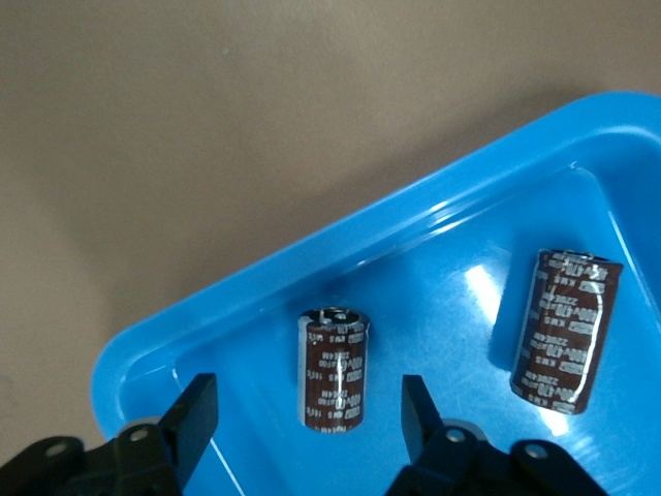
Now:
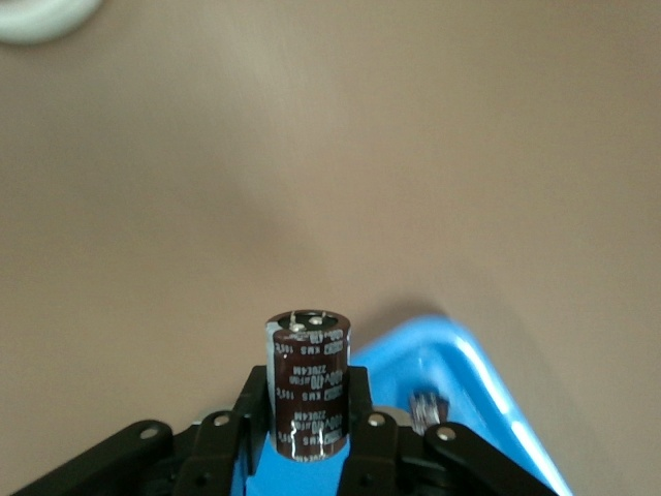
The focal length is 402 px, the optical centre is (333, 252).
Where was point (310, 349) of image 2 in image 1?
moved
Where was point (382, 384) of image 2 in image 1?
[487, 222]
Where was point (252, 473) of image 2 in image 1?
on the gripper
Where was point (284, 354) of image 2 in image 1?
moved
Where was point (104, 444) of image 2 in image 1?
on the gripper
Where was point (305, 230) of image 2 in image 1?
out of view
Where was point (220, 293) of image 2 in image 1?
[212, 41]
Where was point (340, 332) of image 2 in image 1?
moved
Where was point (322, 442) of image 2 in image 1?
moved
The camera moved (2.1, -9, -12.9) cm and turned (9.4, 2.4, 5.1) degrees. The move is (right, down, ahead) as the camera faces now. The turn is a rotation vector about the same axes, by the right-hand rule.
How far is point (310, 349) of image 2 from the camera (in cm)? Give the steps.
Same point in image 1: it moved, so can't triangulate
Estimated depth ~ 13.2 cm
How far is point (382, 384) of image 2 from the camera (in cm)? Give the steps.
Same point in image 1: (487, 222)
Lens distortion: small
Corrected for the turn = (487, 222) rotated by (-9.4, -2.4, -5.1) degrees = (467, 275)
Disparity in y = 275 - 384 = -109 px
Pixels from centre = 275 - 252 = 23 px
Depth = (focal length * move down - pixels from centre * move ahead) / disparity = (402 * (-9) - 23 * (-12.9)) / (-109) = (-3618 - (-296.7)) / (-109) = -3321.3 / (-109) = 30.5 cm
